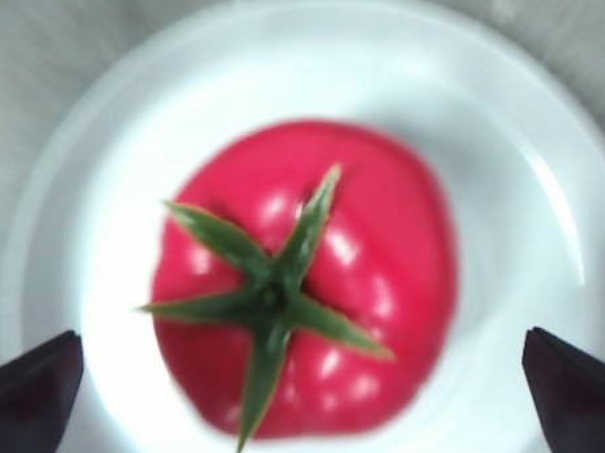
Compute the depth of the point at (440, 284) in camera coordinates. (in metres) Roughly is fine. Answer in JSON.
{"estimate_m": 0.13}
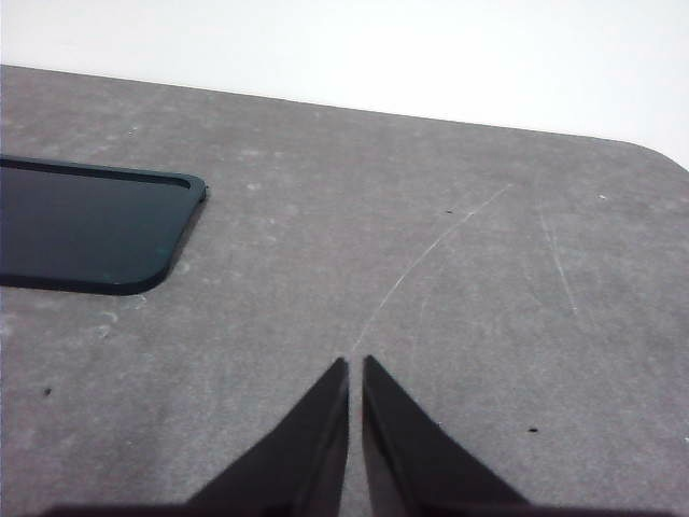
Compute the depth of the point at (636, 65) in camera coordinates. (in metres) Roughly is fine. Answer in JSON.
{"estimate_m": 0.67}
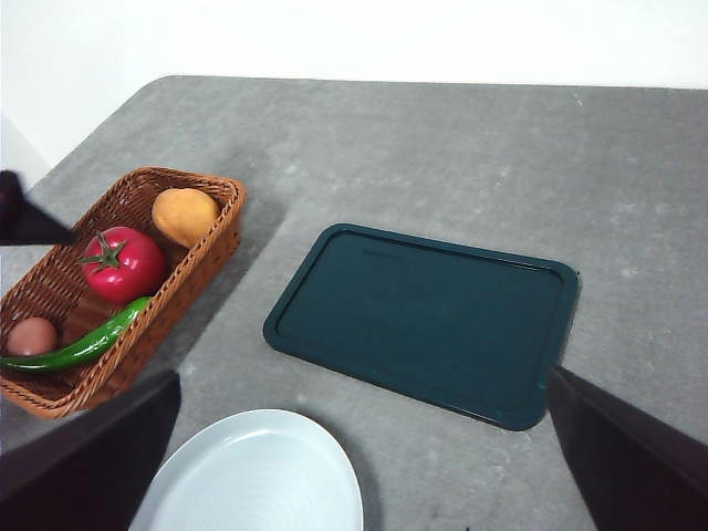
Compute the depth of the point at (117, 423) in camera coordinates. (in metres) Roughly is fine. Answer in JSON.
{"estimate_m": 0.10}
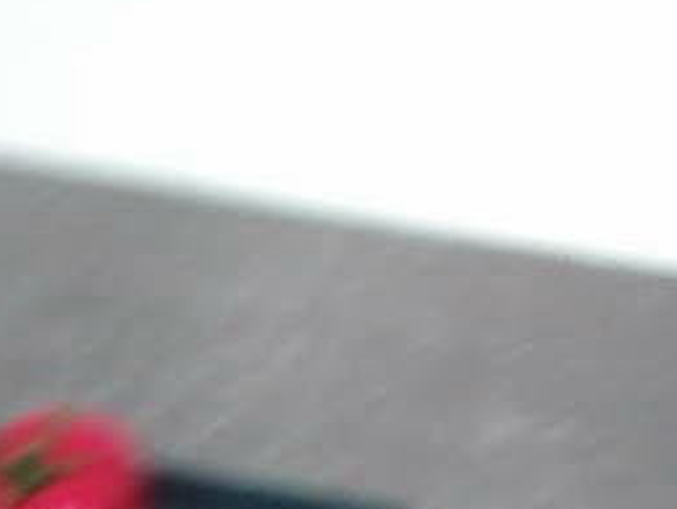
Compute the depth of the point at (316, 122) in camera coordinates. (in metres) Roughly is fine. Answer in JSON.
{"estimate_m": 0.78}
